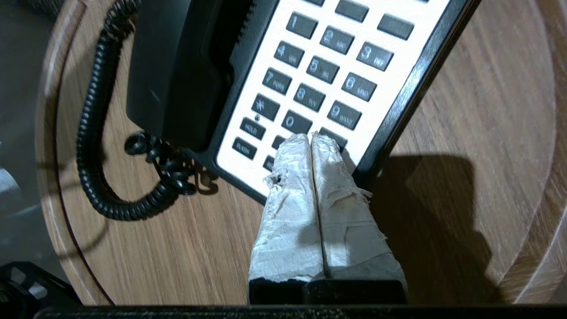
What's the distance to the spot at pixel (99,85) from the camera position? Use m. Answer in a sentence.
The range from the camera to the spot at pixel (99,85) is 0.234 metres.
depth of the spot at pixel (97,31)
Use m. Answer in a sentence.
The spot at pixel (97,31) is at a depth of 0.248 metres.
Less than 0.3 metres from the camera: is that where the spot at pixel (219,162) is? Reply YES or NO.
YES
